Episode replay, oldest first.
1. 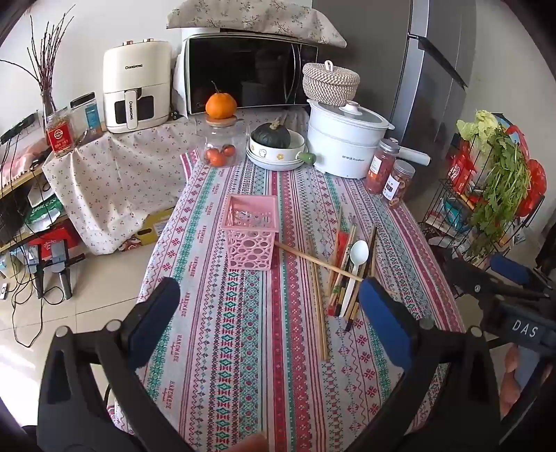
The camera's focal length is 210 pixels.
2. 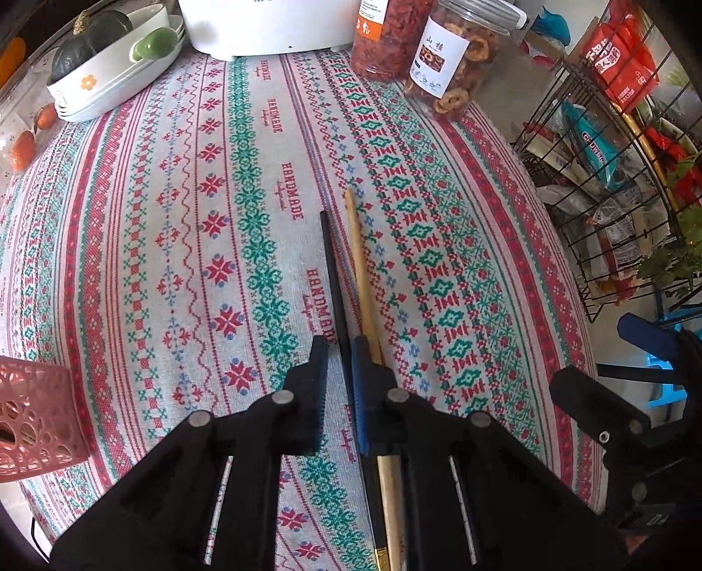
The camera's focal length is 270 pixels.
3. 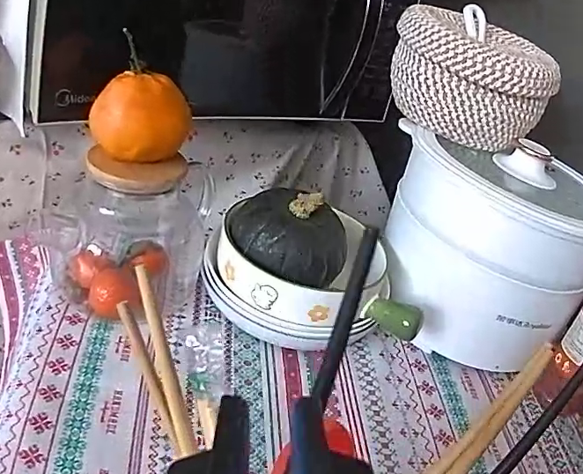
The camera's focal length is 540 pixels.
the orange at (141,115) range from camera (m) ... 0.379
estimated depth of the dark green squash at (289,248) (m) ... 0.425
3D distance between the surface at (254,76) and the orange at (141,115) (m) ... 0.218
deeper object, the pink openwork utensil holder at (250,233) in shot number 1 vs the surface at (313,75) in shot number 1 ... surface at (313,75) in shot number 1
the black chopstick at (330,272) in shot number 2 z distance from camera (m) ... 0.138
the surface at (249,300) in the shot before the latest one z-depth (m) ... 0.130
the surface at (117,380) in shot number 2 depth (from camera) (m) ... 0.106
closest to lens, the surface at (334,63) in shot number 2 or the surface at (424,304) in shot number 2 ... surface at (424,304) in shot number 2
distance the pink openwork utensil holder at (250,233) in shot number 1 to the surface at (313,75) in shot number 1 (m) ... 0.456
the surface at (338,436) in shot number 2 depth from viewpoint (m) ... 0.114
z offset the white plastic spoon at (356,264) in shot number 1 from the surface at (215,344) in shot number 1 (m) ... 0.106
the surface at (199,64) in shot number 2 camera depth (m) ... 0.182
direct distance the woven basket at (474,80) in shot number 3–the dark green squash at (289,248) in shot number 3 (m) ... 0.214
